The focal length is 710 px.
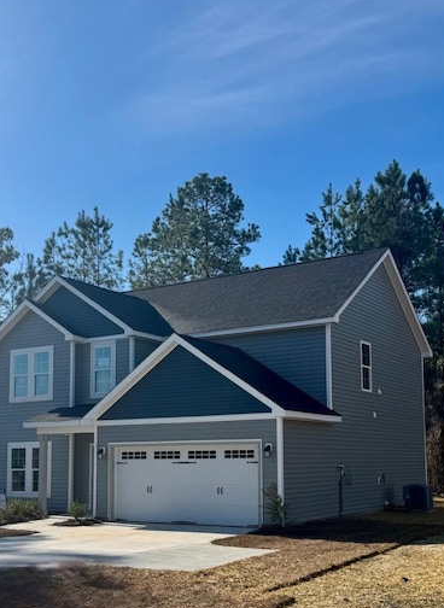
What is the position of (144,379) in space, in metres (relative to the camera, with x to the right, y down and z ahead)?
(-1.98, 1.93, 18.01)

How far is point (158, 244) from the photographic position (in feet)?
135

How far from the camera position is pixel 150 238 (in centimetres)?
4216

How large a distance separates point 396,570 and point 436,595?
186 centimetres

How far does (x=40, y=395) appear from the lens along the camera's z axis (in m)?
22.2

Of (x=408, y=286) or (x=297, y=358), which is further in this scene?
(x=408, y=286)

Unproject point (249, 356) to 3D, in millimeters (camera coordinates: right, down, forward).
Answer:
(733, 1421, 19087)

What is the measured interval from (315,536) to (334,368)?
535 centimetres

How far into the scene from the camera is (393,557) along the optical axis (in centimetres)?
1063

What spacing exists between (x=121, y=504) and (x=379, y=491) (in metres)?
7.53

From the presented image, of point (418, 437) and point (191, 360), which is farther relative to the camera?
point (418, 437)

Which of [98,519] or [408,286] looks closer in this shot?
[98,519]

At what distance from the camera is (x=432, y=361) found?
106 ft

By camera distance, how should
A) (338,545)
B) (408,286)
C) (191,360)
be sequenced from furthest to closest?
1. (408,286)
2. (191,360)
3. (338,545)

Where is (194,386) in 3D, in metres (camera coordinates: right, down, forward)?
(-0.65, 1.99, 16.95)

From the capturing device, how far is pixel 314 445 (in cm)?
1681

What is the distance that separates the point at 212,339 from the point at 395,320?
6.23 meters

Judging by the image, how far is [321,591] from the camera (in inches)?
312

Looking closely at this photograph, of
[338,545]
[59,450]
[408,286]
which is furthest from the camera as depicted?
[408,286]

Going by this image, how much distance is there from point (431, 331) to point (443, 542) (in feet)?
68.5

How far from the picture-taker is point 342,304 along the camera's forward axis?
18.2 metres

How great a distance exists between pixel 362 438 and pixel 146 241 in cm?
2547

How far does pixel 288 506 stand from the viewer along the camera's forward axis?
15428mm
